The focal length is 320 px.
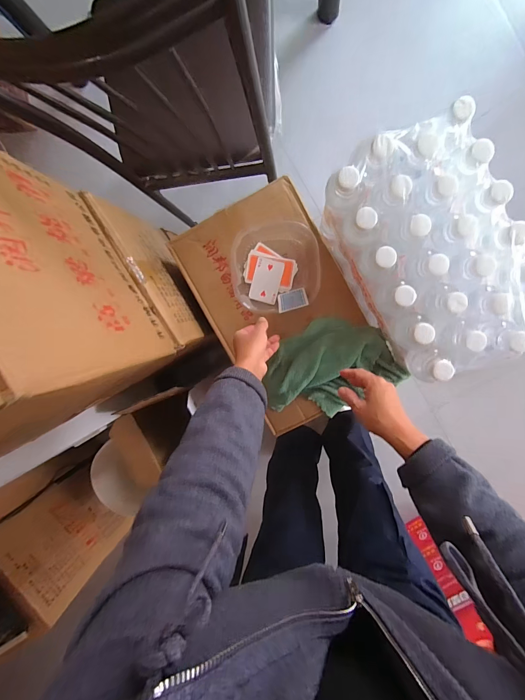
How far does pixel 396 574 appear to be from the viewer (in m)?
0.52

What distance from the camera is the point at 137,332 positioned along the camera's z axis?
46.4 centimetres

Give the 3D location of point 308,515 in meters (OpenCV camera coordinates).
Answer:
(0.111, 0.387, 0.748)

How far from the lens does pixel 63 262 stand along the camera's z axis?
38.7 cm

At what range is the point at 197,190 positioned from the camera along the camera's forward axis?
108.6cm

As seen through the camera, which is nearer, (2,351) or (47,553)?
(2,351)

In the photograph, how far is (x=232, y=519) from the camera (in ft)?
1.08

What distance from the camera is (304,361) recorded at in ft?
2.10

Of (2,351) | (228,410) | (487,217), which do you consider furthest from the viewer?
(487,217)

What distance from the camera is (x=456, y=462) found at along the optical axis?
0.35 metres

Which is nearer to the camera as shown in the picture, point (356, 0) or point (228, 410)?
point (228, 410)

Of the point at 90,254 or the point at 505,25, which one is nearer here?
the point at 90,254

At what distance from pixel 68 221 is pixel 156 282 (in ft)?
0.56

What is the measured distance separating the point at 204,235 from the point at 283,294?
7.82 inches

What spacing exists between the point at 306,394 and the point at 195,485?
0.37 metres

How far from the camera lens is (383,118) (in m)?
1.09

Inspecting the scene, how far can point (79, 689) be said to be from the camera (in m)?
0.19

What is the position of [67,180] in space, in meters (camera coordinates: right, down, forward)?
(-0.815, -0.718, 1.385)

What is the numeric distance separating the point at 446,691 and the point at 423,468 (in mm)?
201

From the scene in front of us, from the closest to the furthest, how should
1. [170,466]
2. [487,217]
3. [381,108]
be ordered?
[170,466] → [487,217] → [381,108]

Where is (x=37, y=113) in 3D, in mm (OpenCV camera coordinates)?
(-317, -337, 466)

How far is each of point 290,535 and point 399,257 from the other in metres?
0.61

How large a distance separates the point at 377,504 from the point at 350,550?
10.4 centimetres
